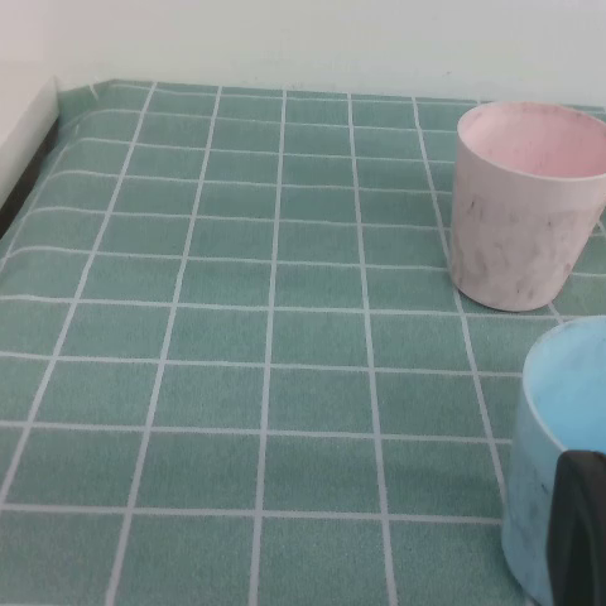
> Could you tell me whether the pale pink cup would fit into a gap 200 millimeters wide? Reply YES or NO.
YES
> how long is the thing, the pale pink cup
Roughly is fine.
approximately 104 millimeters
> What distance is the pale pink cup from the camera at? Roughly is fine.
approximately 344 millimeters
